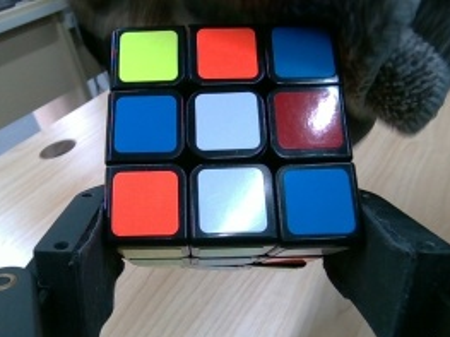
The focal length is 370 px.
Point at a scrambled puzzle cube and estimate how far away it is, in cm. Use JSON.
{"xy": [233, 135], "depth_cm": 9.0}
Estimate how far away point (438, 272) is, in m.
0.069
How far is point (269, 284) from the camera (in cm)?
23.9
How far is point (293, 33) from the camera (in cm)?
9.3
